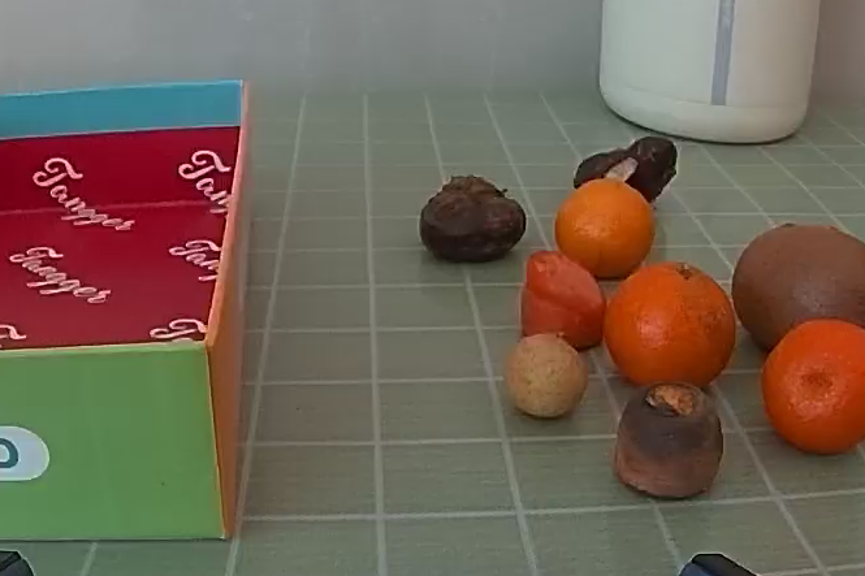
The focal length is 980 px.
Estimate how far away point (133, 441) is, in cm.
21.4
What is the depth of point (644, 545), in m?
0.227
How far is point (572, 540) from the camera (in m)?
0.230
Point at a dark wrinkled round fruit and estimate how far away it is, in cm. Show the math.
Position in the image: (471, 219)
Edges: (435, 193), (504, 254)
Span in the image = √((504 - 435)² + (254 - 193)²) = 92 px
Actual span ≈ 3.6 cm
Depth = focal length × actual span / span in the image = 980 × 3.6 / 92 = 38.3 cm
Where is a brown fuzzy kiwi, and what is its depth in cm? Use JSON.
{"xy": [803, 271], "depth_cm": 28.3}
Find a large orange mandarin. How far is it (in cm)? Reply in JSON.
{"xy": [666, 317], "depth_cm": 27.2}
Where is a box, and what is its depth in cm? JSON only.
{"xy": [1, 389], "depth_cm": 20.4}
